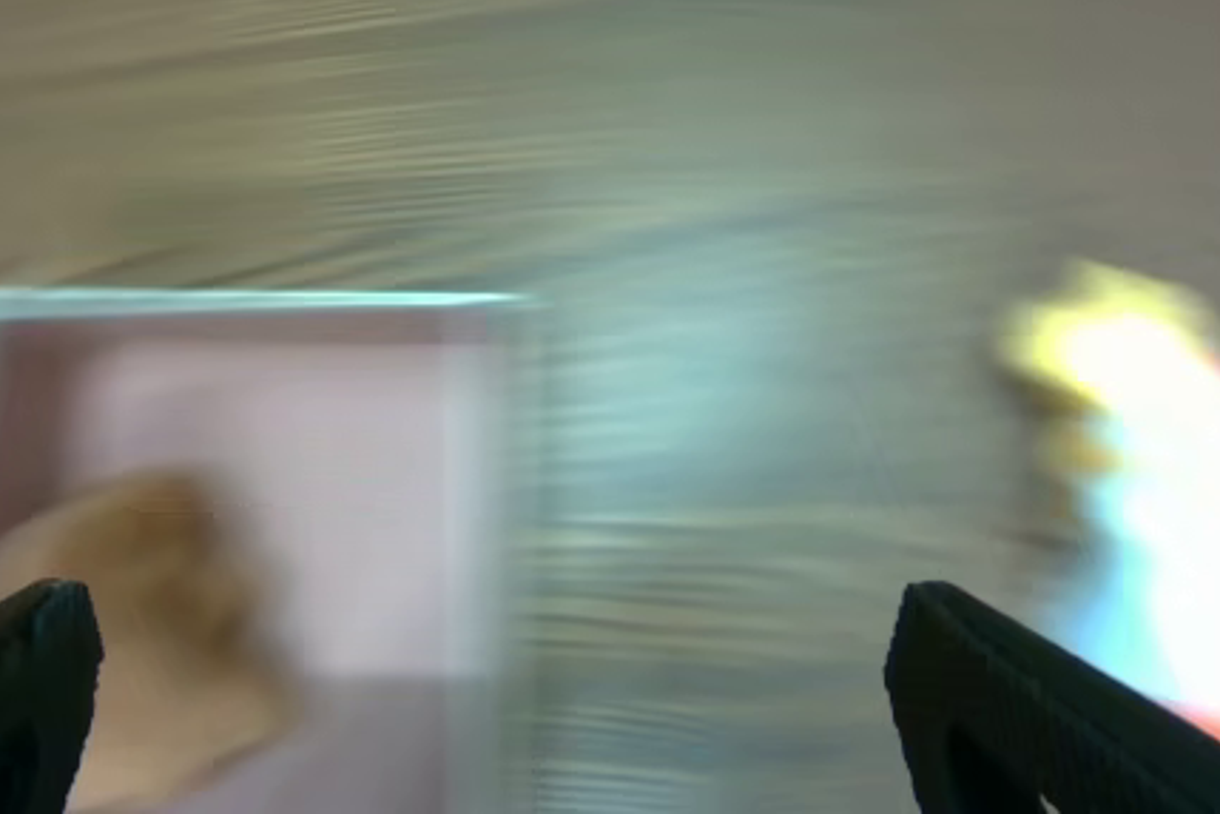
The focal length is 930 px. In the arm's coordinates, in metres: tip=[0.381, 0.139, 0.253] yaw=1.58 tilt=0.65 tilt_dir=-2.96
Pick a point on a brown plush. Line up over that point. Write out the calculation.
Brown plush: at (191, 698)
Spot straight below the gripper: (572, 530)
Offset right in the picture ~ -0.120 m
Offset up in the picture ~ -0.052 m
Picture right, in the arm's axes = (cos(yaw), sin(yaw)) = (cos(1.58), sin(1.58)) = (-0.009, 1.000)
Picture up, in the arm's axes = (-sin(yaw), cos(yaw)) = (-1.000, -0.009)
Move = offset right * picture right + offset up * picture up = -0.120 * (-0.009, 1.000) + (-0.052) * (-1.000, -0.009) = (0.053, -0.120) m
Goal = tip + move = (0.381, 0.139) + (0.053, -0.120) = (0.434, 0.019) m
Length of the move = sqrt(0.053**2 + (-0.120)**2) = 0.131 m
Lined up before moving (within 0.02 m)? 0.131 >= 0.02, so no
